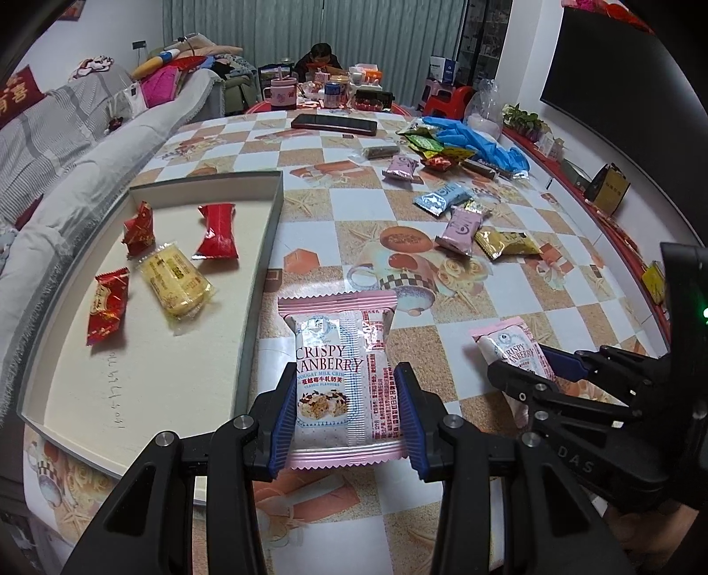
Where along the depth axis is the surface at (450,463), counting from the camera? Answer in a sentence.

The camera sees the surface at (450,463) at a depth of 6.3 centimetres.

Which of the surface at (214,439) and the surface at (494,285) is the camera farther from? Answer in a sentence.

Of the pair the surface at (214,439) and the surface at (494,285), the one farther out is the surface at (494,285).

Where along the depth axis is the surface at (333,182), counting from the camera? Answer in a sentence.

The scene depth at the surface at (333,182) is 30.8 centimetres.

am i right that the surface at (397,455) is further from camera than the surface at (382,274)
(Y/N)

N

